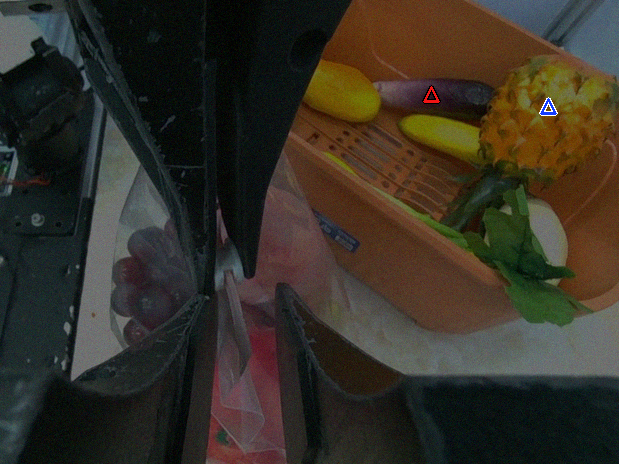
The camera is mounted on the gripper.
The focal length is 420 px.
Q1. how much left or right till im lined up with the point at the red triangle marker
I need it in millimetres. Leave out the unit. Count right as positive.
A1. 203

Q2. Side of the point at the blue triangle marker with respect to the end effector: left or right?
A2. right

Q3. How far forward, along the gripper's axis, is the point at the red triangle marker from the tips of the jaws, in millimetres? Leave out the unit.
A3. 347

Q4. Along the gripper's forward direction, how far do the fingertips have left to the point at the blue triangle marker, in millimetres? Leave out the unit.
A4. 215

